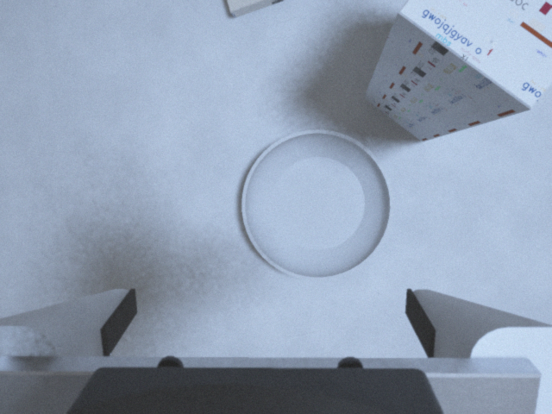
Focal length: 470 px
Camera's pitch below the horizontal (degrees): 81 deg
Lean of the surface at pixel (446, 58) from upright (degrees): 0 deg
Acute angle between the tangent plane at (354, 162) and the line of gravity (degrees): 52 deg
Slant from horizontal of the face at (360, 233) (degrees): 34 deg
